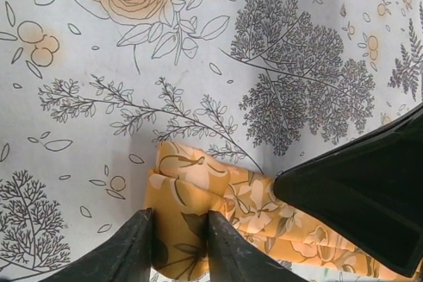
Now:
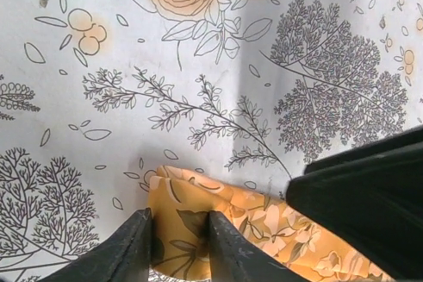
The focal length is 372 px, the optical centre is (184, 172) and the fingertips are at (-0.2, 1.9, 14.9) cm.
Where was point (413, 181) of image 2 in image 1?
[368, 170]
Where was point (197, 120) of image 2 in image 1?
[160, 122]
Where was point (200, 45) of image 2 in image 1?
[157, 47]
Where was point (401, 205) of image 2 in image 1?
[359, 194]
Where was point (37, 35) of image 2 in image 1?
out of view
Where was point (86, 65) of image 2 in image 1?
[41, 77]
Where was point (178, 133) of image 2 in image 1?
[142, 136]
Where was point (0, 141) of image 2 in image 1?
out of view
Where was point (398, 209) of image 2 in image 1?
[357, 197]
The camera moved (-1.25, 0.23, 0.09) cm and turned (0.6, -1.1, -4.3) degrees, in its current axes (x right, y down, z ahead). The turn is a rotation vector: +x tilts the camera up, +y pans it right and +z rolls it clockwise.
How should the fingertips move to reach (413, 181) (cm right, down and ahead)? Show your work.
Same point in image 1: (368, 170)
Lens distortion: small
Corrected for the turn = (368, 170) rotated by (-0.6, 1.1, 4.3) degrees = (376, 188)
Shift in x = 376 - 413 = -37 px
Pixels from centre = 376 - 184 = 192 px
Depth = (focal length × move right - pixels from centre × move ahead) / shift = (372 × (-1.25) - 192 × 0.09) / (-37) = (-465 - 17.28) / (-37) = -482.28 / (-37) = 13.0 cm
Right of the camera = (x - centre x) × depth / focal length = (413 - 184) × 13.0 / 372 = 8.0 cm
Down from the camera = (y - centre y) × depth / focal length = (181 - 172) × 13.0 / 372 = 0.3 cm
From the fingertips = (right, down, depth) - fingertips = (8.0, 0.3, 13.0) - (-0.2, 1.9, 14.9) = (8.2, -1.6, -1.9) cm
Would the fingertips close on that exact spot? no
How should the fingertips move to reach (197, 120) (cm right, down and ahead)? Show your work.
Same point in image 1: (160, 122)
Lens distortion: small
Corrected for the turn = (160, 122) rotated by (-0.6, 1.1, 4.3) degrees = (171, 125)
Shift in x = 171 - 197 = -26 px
Pixels from centre = 171 - 184 = -13 px
Depth = (focal length × move right - pixels from centre × move ahead) / shift = (372 × (-1.25) - (-13) × 0.09) / (-26) = (-465 - (-1.17)) / (-26) = -463.83 / (-26) = 17.8 cm
Right of the camera = (x - centre x) × depth / focal length = (197 - 184) × 17.8 / 372 = 0.6 cm
Down from the camera = (y - centre y) × depth / focal length = (120 - 172) × 17.8 / 372 = -2.5 cm
From the fingertips = (right, down, depth) - fingertips = (0.6, -2.5, 17.8) - (-0.2, 1.9, 14.9) = (0.8, -4.4, 2.9) cm
Would the fingertips close on that exact spot? no
